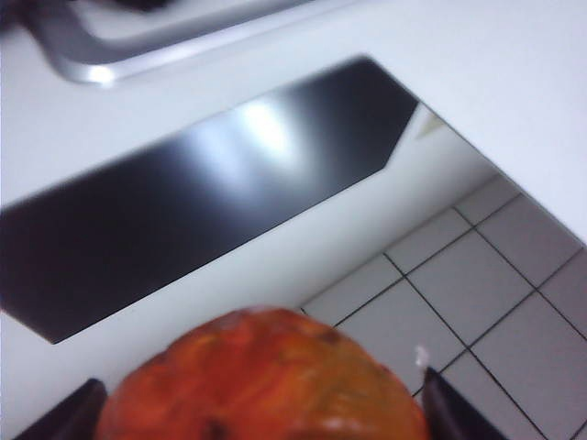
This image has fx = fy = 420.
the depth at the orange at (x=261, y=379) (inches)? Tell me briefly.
The camera is 2.9 inches from the orange at (x=261, y=379).
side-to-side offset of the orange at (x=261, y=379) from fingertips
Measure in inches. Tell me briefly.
For the orange at (x=261, y=379): 0.1 inches to the right.
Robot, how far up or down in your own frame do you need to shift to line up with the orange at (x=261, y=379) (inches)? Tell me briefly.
Jog 0.8 inches up.
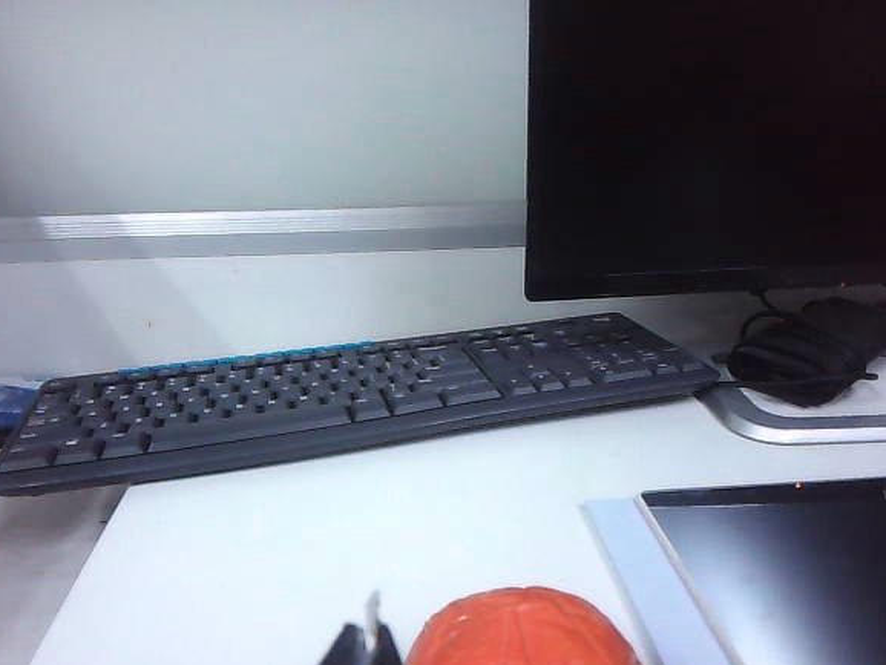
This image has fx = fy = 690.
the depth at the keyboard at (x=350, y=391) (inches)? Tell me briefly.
The camera is 17.3 inches from the keyboard.
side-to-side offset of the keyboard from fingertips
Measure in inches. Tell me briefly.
For the keyboard: 1.9 inches to the left.
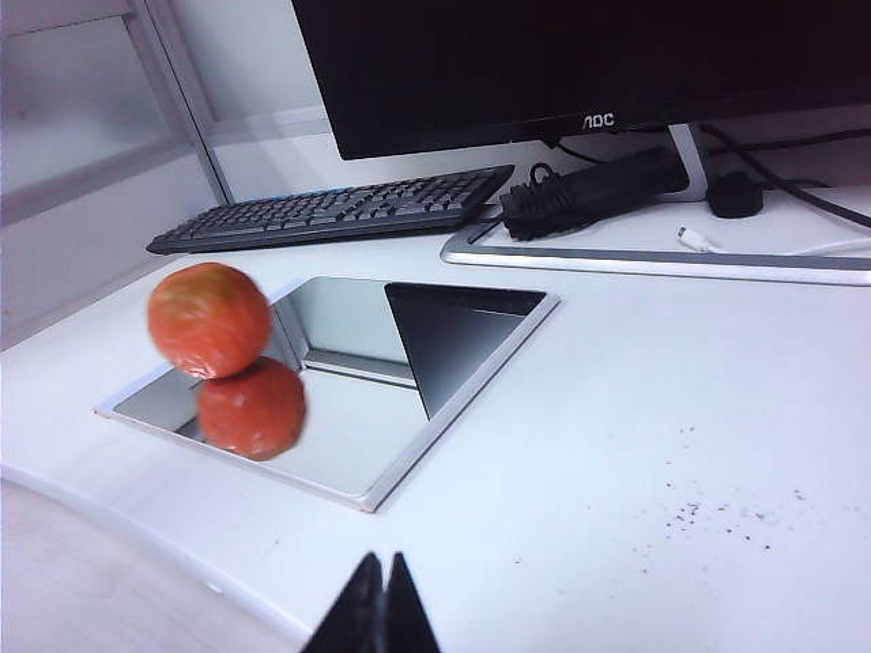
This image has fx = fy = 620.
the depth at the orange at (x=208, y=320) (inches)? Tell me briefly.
The camera is 14.9 inches from the orange at (x=208, y=320).
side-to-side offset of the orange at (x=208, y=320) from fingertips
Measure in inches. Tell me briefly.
For the orange at (x=208, y=320): 5.5 inches to the left.
